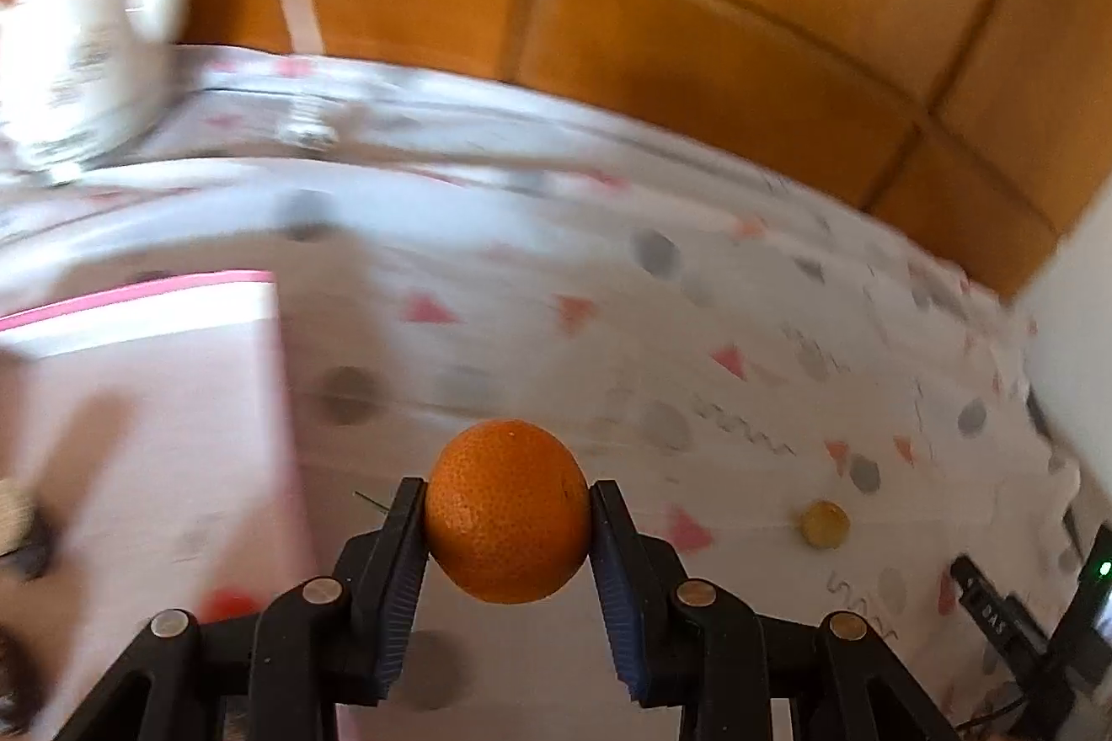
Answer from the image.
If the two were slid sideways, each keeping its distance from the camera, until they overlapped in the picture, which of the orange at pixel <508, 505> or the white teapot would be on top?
The orange.
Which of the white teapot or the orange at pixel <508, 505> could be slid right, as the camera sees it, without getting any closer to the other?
The orange.
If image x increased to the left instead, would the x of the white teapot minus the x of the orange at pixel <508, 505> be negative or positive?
Positive.
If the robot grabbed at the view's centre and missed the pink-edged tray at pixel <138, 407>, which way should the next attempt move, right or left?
Left.
